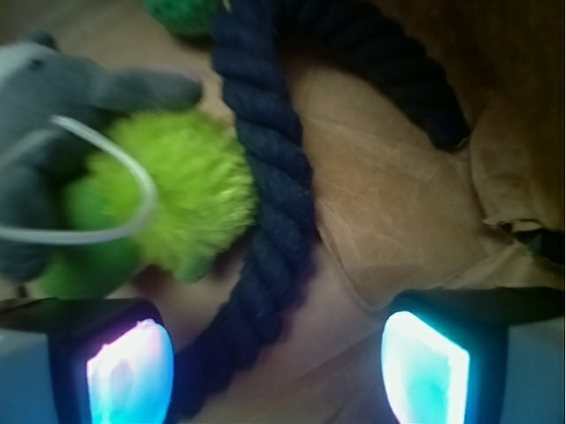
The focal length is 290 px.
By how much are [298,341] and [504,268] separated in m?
0.072

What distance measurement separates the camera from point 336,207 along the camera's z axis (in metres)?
0.095

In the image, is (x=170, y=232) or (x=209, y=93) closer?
(x=170, y=232)

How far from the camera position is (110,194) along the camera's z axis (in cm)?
6.6

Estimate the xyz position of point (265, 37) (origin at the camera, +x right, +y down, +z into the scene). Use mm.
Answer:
(-1, -49, 78)

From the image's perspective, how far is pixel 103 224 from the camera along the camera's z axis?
6.6 cm

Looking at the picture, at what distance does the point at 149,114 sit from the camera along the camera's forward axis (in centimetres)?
6.9

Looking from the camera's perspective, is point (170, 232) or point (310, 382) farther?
point (310, 382)

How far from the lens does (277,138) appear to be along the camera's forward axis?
0.073 m

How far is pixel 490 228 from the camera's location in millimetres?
92

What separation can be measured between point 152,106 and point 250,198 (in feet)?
0.106

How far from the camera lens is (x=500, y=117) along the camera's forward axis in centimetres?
8.7

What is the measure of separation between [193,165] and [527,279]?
0.110m

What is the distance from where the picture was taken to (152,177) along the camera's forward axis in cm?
6.5

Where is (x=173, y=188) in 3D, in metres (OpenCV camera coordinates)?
(-0.021, -0.006, 0.065)

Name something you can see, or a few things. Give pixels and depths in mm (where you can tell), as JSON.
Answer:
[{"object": "rope", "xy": [264, 176]}, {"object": "green fuzz", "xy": [167, 202], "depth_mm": 65}]

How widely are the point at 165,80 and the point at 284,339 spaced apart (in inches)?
3.14
